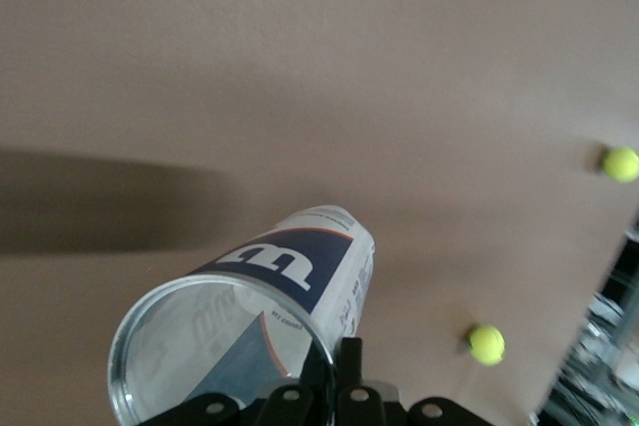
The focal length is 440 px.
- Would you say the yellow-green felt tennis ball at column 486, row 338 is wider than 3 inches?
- No
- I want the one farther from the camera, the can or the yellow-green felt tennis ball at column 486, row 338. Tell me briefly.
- I'd go with the yellow-green felt tennis ball.
